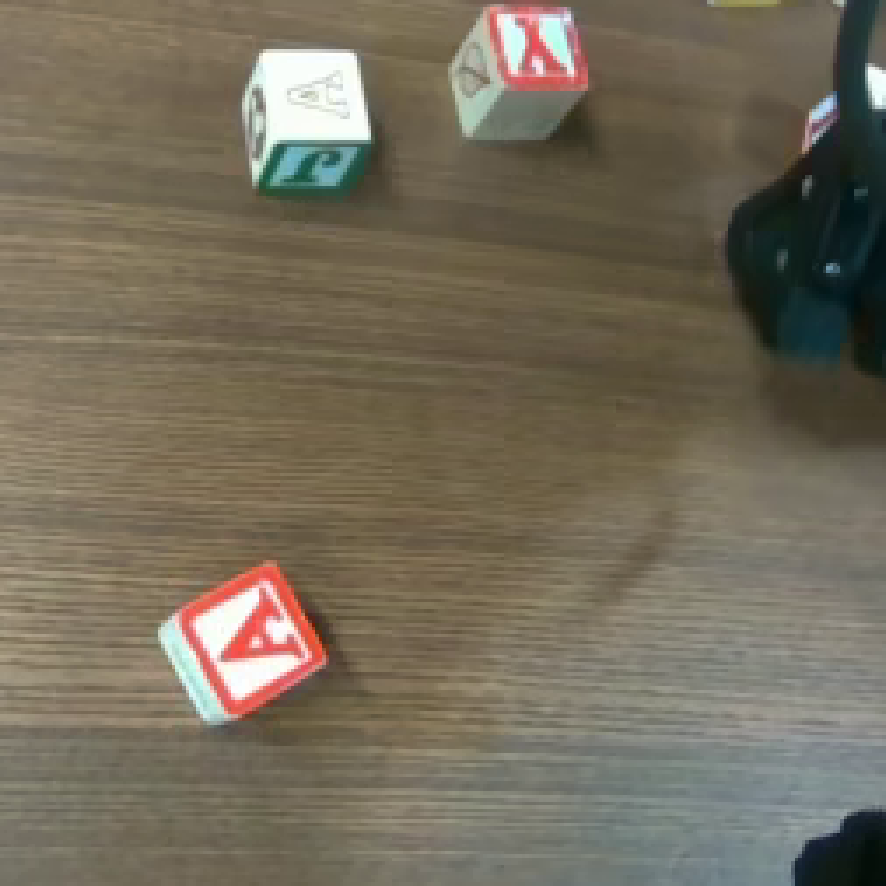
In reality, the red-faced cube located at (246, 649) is 3 cm wide.
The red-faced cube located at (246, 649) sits 28 cm from the camera.
